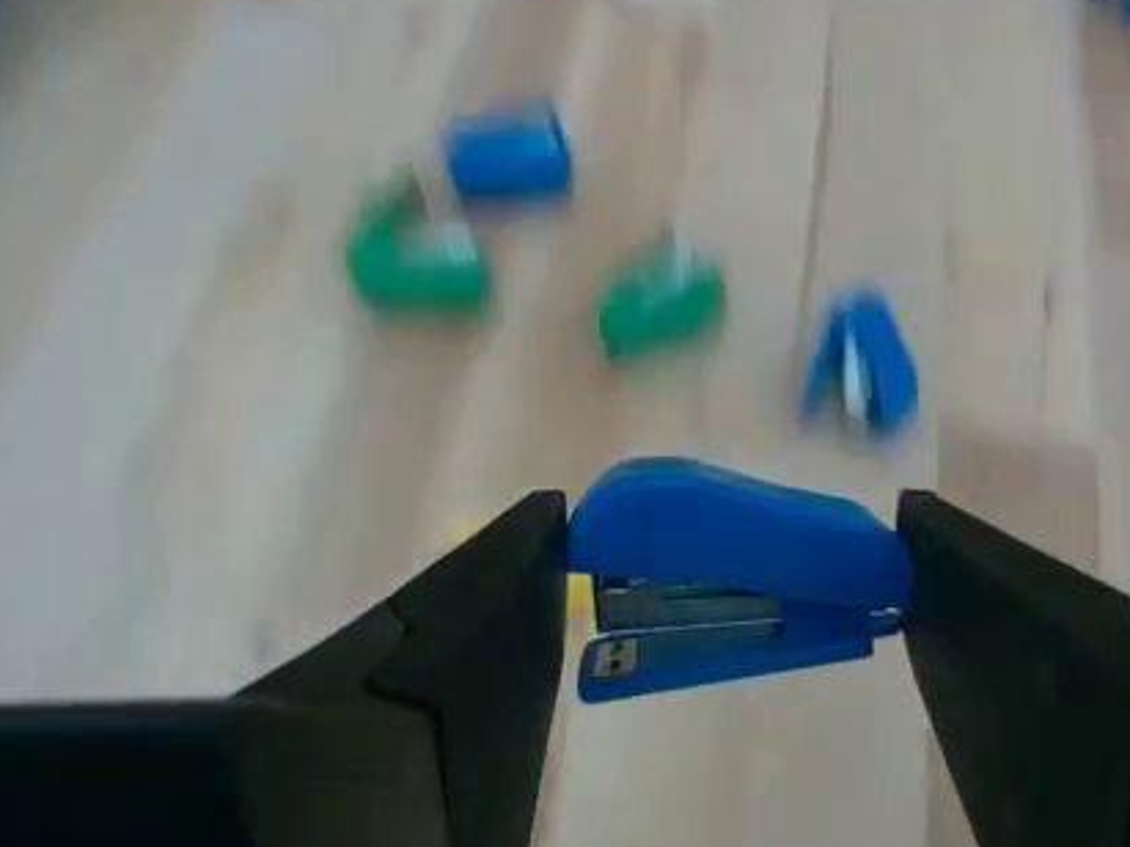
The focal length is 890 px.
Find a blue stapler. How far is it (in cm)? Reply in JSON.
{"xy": [735, 576], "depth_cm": 9.7}
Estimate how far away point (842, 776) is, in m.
0.212
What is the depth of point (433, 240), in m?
0.258
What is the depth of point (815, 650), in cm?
9.8
